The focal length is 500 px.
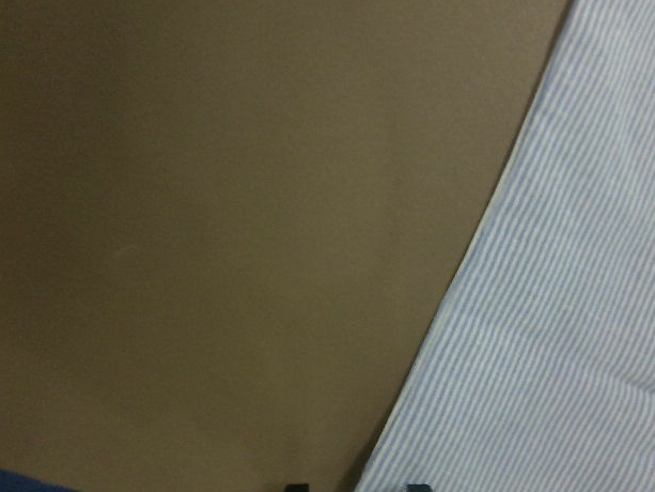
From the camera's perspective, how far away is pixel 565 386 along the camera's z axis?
16.5 cm

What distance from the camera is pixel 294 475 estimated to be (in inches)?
6.08

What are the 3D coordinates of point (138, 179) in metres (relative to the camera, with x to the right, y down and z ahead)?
(-0.054, -0.019, 0.143)

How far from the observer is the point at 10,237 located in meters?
0.139

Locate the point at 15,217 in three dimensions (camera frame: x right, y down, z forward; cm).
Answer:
(-8.8, -0.8, 13.9)

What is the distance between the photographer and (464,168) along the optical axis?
15.6cm

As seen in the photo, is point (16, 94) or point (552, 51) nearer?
point (16, 94)

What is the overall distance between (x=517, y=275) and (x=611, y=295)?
0.035 meters

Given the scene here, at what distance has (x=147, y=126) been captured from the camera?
5.60 inches

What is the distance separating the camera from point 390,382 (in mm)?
157

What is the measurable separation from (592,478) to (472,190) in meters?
0.106

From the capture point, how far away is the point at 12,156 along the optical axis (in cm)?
13.8

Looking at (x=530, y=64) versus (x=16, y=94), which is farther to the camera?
(x=530, y=64)

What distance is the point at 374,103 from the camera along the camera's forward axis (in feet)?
0.496

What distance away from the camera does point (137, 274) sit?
14.4 cm

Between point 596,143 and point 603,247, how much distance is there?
34 mm

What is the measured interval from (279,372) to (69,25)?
116 mm

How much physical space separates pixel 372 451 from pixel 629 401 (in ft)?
0.296

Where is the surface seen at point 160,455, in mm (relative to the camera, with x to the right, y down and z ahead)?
(-50, 63, 148)

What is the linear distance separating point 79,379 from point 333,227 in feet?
0.284
